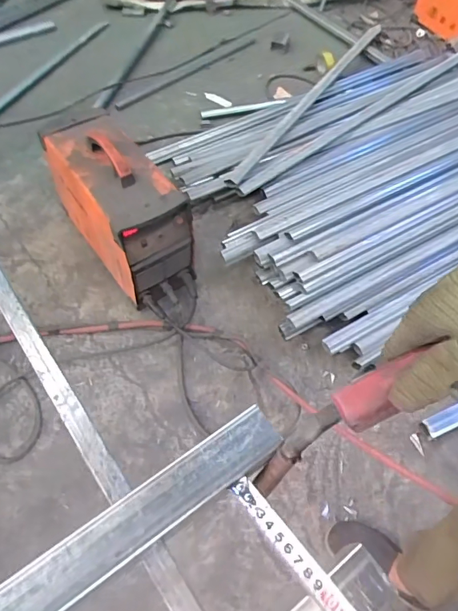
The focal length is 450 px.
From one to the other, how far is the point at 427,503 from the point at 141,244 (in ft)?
2.986

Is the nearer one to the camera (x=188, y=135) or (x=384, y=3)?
(x=188, y=135)

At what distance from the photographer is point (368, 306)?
4.129 ft

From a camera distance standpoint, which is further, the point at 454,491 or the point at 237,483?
the point at 454,491

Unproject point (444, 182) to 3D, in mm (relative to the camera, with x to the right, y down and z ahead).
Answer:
(656, -375, 1378)

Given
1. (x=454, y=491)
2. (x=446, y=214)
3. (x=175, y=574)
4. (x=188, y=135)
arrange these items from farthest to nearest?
(x=188, y=135) > (x=446, y=214) > (x=454, y=491) > (x=175, y=574)

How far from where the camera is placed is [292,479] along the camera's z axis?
1.082m

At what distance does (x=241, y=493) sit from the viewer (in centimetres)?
34.9

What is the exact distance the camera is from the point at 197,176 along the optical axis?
1.507 meters

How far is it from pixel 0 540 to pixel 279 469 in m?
0.884

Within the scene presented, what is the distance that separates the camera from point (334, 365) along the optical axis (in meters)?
1.235

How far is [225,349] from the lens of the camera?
1252mm

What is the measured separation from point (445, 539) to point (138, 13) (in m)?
2.337

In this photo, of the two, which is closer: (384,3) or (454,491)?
(454,491)

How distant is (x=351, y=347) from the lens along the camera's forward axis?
122.9cm

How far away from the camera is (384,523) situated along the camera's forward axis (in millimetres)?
1027

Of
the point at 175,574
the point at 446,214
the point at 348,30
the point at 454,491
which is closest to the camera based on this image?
the point at 175,574

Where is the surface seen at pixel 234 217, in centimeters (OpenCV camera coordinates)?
(2.0, -29.9, 153.0)

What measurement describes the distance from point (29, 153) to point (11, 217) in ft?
0.832

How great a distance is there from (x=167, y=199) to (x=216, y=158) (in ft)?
1.692

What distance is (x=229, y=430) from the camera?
1.204 ft

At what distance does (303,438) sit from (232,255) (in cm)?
95.3

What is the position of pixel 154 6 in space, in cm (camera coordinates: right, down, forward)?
(-34.7, -139.1, 210.1)
